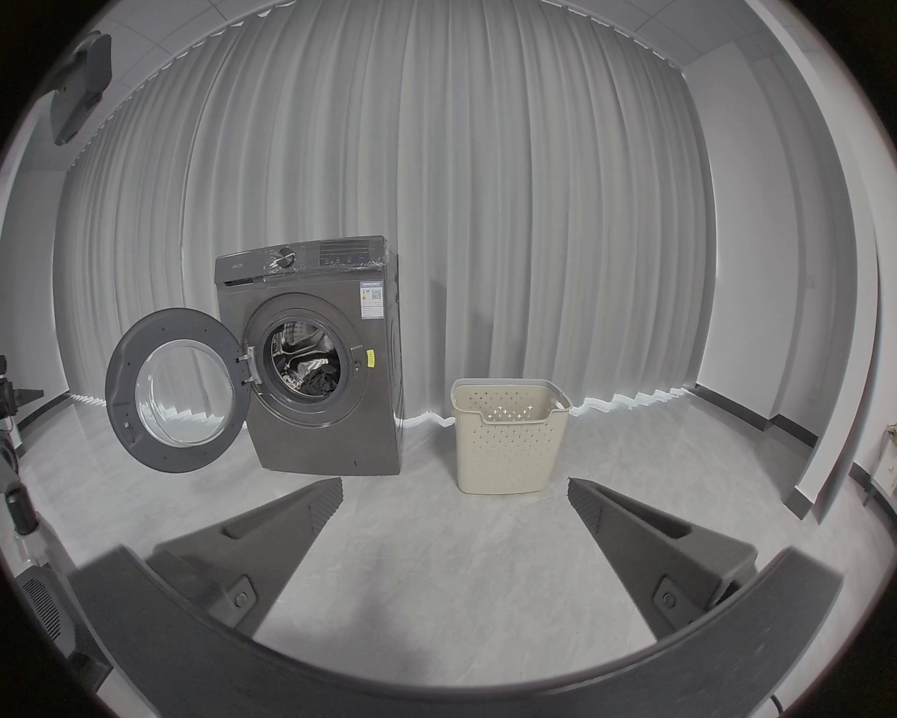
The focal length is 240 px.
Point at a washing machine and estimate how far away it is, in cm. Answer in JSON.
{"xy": [309, 382], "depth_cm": 85.1}
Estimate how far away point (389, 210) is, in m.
0.976
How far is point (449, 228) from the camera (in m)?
0.984
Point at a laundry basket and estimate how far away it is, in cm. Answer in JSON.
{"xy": [509, 422], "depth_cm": 69.2}
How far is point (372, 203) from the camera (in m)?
0.957
